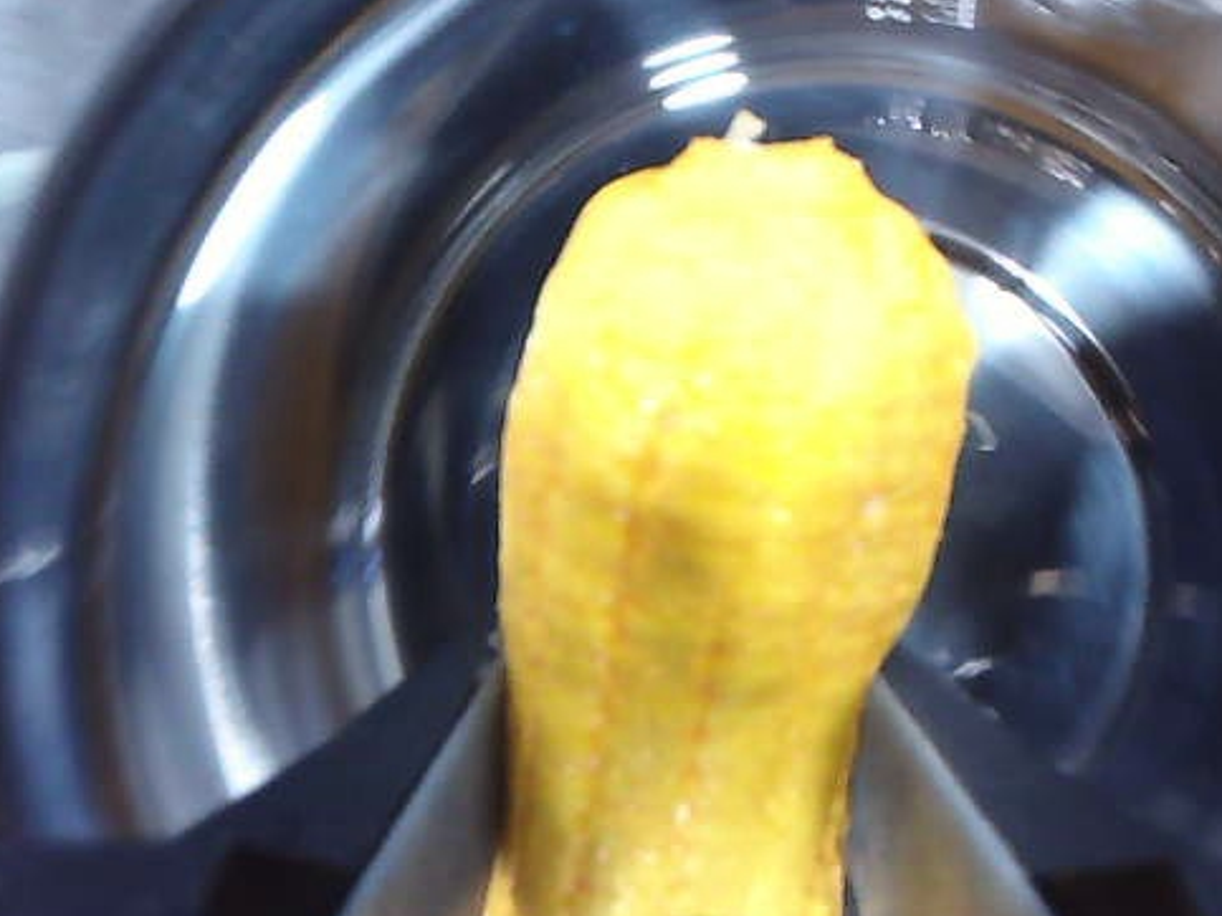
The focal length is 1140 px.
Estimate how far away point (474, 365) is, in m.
0.237
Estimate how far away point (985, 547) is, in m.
0.240
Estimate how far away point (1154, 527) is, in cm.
23.1
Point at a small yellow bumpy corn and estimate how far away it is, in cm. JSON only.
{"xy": [722, 547], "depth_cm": 9.1}
